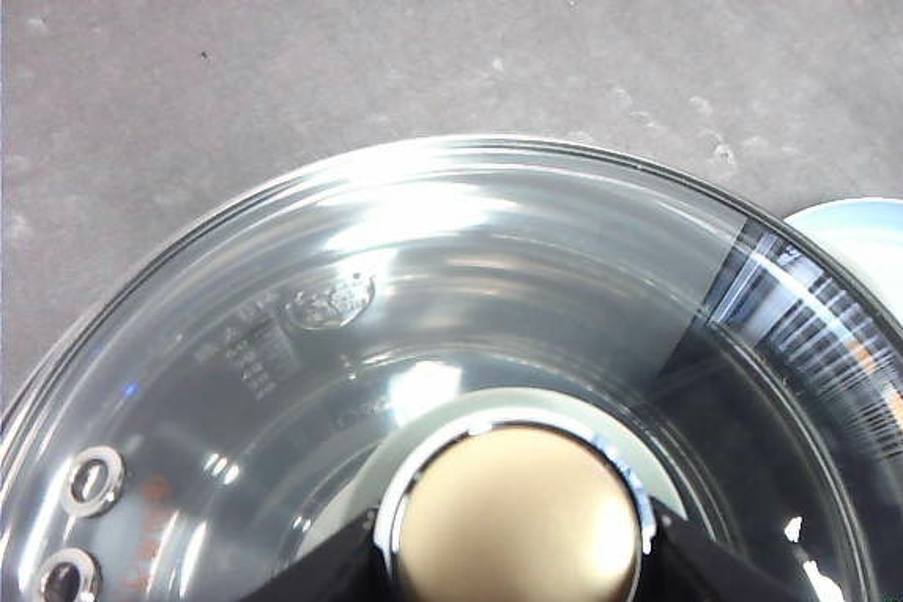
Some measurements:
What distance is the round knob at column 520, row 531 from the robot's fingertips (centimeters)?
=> 2.9 cm, roughly.
